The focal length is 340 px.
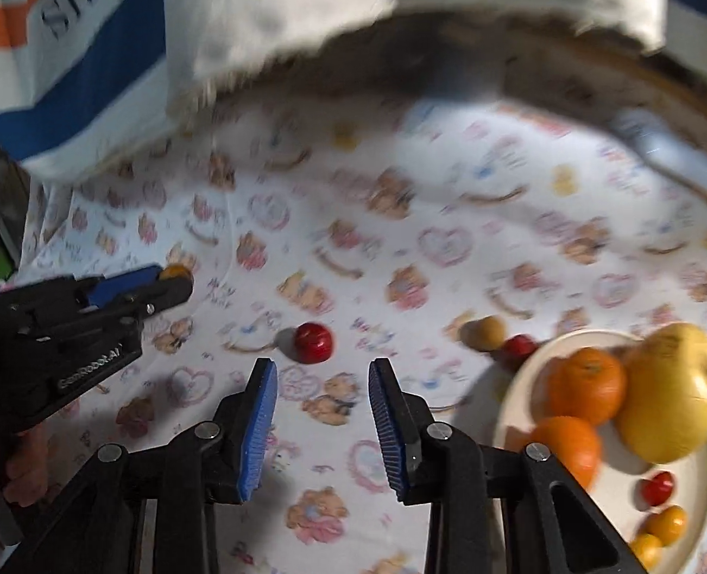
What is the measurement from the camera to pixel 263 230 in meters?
0.257

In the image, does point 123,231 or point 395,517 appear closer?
point 395,517

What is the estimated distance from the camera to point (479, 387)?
0.196m

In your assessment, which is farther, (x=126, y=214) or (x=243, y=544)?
(x=126, y=214)

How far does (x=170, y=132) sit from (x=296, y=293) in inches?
5.99

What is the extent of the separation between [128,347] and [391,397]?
4.40 inches

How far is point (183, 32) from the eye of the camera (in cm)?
6.7

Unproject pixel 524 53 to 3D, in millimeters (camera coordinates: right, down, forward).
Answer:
(150, -194, 204)

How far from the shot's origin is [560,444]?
117 mm

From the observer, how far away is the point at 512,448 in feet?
0.473

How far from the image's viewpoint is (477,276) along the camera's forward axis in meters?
0.220

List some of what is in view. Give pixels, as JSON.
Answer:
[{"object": "plate", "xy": [692, 540]}]

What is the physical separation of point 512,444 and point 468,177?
148mm

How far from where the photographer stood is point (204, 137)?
0.215 m

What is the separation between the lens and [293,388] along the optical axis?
0.647 ft

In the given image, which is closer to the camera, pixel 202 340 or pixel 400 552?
pixel 400 552

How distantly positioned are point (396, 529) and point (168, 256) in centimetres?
30.0

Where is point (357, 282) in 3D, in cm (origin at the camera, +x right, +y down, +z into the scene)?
(0.3, -0.3, 25.1)
